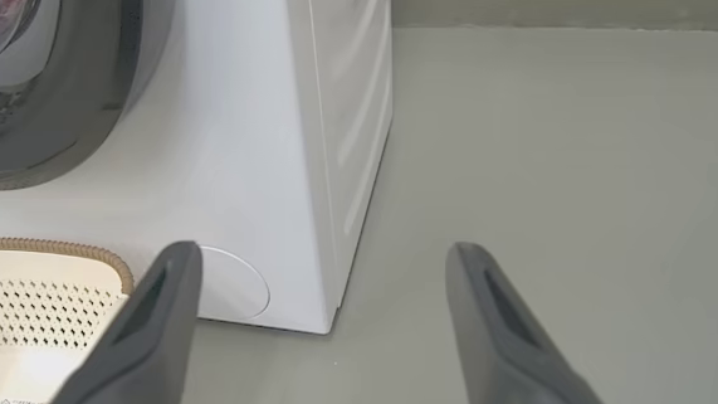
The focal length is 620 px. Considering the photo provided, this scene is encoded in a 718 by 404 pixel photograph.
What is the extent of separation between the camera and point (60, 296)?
57.5 centimetres

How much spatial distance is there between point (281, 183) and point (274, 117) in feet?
0.197

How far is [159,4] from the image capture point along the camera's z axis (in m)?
0.365

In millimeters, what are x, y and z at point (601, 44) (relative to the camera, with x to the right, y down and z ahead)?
(394, -258, 1025)

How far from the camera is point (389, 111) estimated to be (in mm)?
851

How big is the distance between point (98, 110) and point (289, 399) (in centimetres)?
30.9

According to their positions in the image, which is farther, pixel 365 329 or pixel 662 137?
pixel 662 137

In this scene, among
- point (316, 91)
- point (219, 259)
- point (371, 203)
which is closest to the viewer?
point (316, 91)

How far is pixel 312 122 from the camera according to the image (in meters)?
0.458

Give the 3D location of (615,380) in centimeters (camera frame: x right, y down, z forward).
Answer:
(21.7, 15.1, 55.6)

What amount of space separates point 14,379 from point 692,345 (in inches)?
25.13

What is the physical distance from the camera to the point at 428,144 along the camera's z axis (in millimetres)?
846

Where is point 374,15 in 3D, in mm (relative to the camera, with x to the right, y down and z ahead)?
(16, -204, 664)

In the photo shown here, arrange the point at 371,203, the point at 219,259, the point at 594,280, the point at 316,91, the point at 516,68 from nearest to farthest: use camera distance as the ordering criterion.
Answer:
the point at 316,91, the point at 219,259, the point at 594,280, the point at 371,203, the point at 516,68

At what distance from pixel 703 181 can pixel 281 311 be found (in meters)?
0.518

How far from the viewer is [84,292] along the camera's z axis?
561 mm

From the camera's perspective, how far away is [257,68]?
0.409 meters

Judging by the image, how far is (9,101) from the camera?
0.425 meters

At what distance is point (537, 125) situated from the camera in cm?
86.7

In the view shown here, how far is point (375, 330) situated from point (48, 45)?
1.279 ft

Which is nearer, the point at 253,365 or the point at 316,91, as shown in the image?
the point at 316,91

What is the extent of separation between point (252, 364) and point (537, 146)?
0.466m

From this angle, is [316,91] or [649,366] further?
[649,366]
